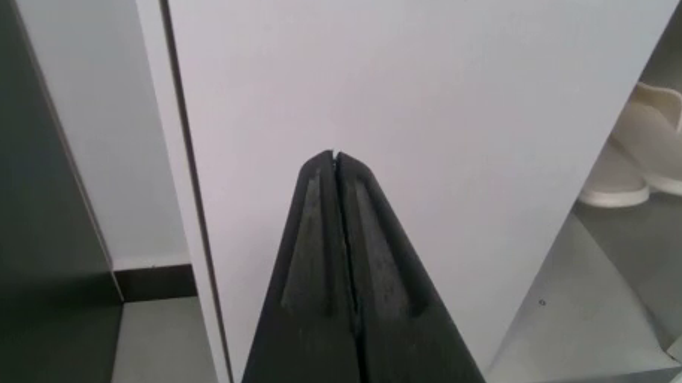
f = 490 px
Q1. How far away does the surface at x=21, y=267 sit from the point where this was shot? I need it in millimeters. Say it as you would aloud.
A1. Four hundred sixteen millimetres.

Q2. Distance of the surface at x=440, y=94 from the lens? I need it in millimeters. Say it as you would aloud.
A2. Two hundred fifty-three millimetres.

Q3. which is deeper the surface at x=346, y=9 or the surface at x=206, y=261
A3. The surface at x=206, y=261.

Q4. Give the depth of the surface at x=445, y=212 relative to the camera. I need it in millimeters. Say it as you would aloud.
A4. Three hundred sixteen millimetres.

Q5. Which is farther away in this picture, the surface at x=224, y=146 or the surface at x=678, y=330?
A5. The surface at x=678, y=330.

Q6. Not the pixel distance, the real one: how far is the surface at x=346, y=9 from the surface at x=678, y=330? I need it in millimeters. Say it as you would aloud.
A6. Five hundred forty-three millimetres.

